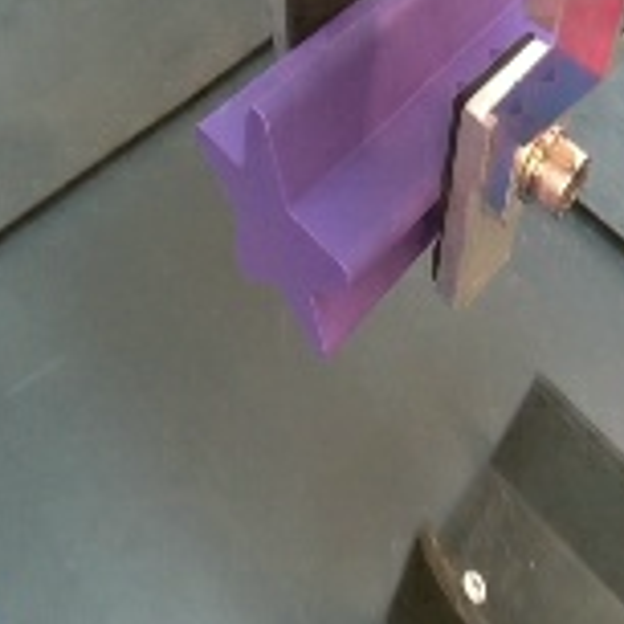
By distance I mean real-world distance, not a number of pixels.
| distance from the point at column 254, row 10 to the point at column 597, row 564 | 326 millimetres |
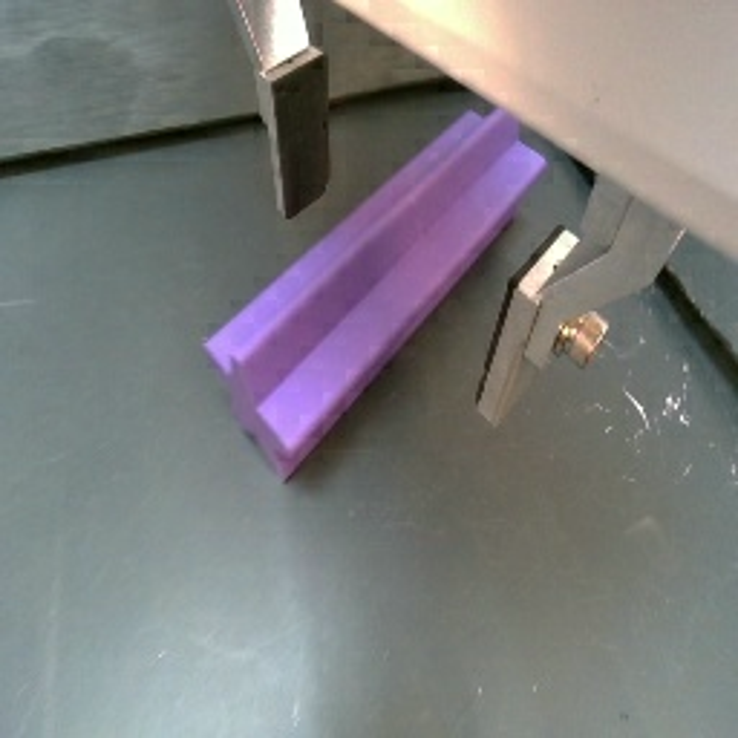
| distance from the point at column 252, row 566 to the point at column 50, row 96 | 203 millimetres |
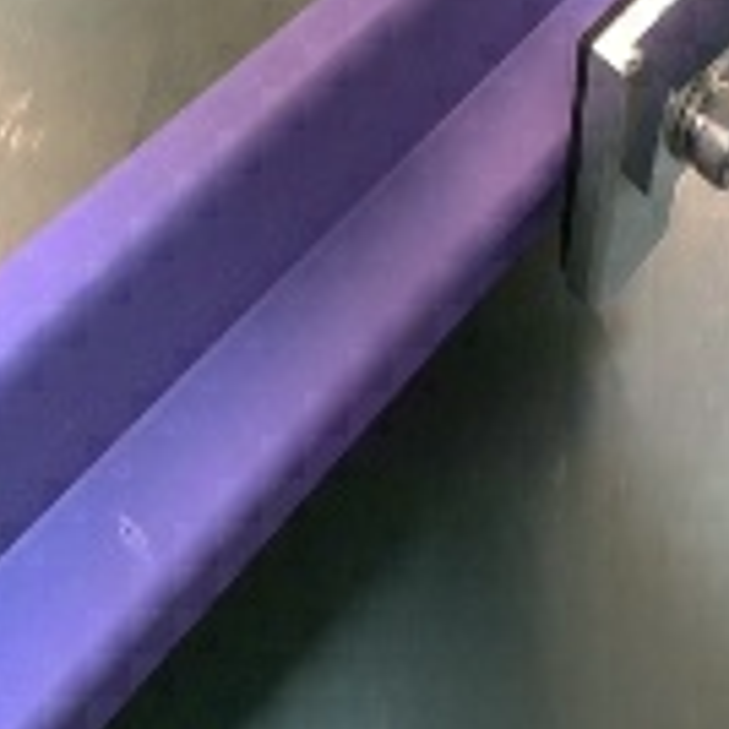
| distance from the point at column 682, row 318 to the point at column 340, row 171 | 68 millimetres |
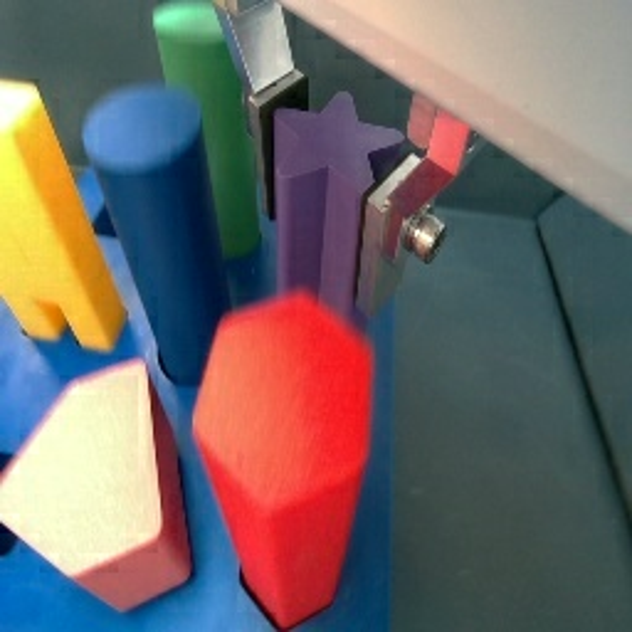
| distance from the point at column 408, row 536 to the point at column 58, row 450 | 176 millimetres |
